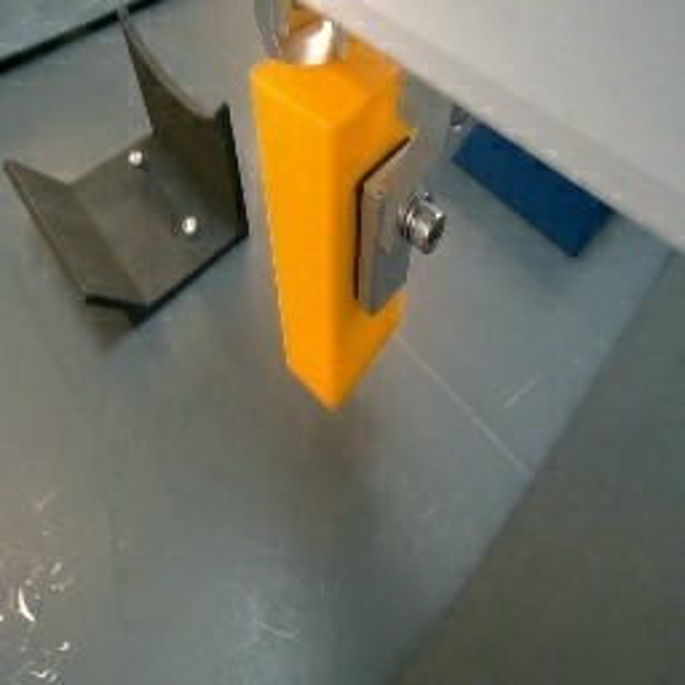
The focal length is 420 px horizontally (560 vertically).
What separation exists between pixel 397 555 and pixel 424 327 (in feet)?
0.342

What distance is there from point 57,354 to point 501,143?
305 mm

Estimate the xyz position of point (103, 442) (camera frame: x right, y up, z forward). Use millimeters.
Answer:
(-125, -41, 224)

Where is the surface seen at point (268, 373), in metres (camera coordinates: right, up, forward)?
(-0.038, -0.013, 0.243)

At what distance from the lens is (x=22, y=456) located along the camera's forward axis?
0.221 m

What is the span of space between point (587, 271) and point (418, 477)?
16.5 centimetres

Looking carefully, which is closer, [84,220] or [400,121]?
[400,121]

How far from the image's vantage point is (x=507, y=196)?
302 mm

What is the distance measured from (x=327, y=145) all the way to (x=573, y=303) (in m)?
0.219

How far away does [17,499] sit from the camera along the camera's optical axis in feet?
0.692

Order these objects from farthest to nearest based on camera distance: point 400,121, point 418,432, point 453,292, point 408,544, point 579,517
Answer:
point 453,292, point 418,432, point 408,544, point 579,517, point 400,121

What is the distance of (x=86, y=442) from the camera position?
0.224m

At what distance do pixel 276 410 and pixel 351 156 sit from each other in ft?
0.458

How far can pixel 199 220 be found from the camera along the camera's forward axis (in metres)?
0.288

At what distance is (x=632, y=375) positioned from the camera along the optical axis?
216 millimetres

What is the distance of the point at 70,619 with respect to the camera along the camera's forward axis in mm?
187

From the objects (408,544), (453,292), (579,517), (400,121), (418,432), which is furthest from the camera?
(453,292)

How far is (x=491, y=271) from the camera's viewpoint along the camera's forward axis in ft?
0.908

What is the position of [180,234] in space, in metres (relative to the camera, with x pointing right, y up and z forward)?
(-0.105, 0.055, 0.283)

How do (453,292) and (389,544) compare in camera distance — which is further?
(453,292)

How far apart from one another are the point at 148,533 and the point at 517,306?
0.233m

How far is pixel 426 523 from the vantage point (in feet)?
0.674

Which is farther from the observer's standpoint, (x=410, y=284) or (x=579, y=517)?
(x=410, y=284)
